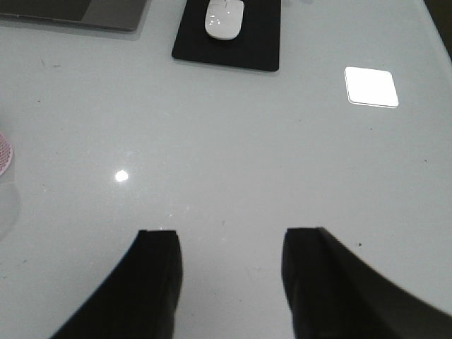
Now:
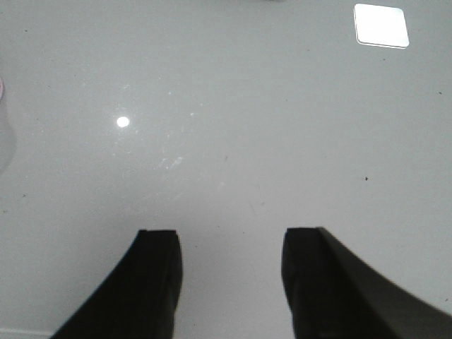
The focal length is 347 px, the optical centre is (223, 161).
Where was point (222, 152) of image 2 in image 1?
[222, 213]
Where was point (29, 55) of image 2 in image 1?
[38, 123]
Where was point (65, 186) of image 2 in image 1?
[67, 251]
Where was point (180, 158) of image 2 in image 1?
[181, 219]
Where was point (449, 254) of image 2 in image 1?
hidden
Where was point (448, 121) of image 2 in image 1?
[442, 177]
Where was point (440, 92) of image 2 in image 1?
[432, 149]
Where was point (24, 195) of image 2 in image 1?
[26, 261]
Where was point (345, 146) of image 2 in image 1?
[343, 204]
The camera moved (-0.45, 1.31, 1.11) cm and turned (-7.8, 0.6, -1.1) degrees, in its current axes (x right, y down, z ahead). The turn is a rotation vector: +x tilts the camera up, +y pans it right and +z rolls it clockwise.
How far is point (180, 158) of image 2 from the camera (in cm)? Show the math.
Same point in image 1: (181, 219)
Lens distortion: small
With the camera's turn undone = (181, 219) rotated by (7.8, -0.6, 1.1) degrees = (177, 170)
Shift in y = 170 - 158 = 12 px
Pixels from centre = 170 - 161 = 9 px
Depth = (focal length * move down - pixels from centre * move ahead) / shift = (347 * 1.31 - 9 * 1.11) / 12 = (454.57 - 9.99) / 12 = 444.58 / 12 = 37.0 cm
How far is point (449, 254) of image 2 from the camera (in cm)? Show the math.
Same point in image 1: hidden, so can't triangulate
Depth: about 34.1 cm
